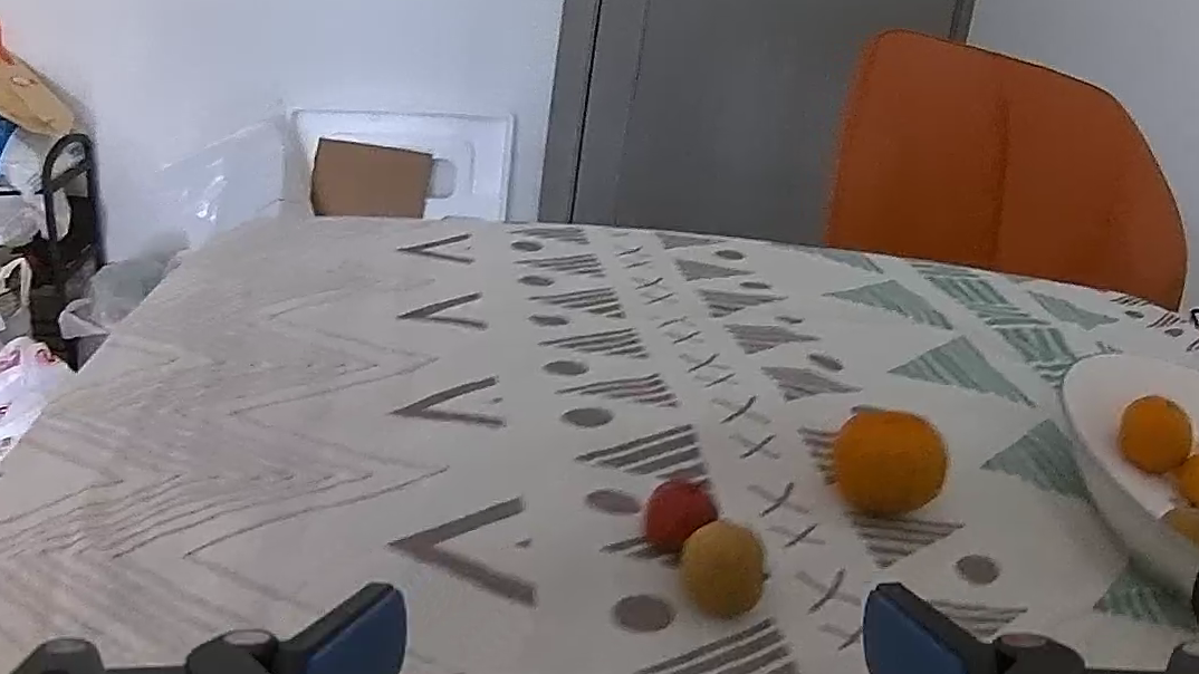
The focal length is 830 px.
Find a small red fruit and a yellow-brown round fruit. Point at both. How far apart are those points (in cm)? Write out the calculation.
Small red fruit: pixel (680, 507), depth ≈ 25.8 cm
Yellow-brown round fruit: pixel (723, 557), depth ≈ 23.6 cm
Difference across the image ≈ 1.7 cm
Depth difference = 25.8 - 23.6 = 2.2 cm
Straight-line distance = √(difference across the image² + depth difference²) = √(1.7² + 2.2²) = 2.8 cm
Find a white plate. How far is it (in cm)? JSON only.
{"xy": [1102, 385], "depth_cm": 35.8}
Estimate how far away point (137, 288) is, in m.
1.392
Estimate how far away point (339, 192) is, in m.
1.564
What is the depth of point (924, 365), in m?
0.410
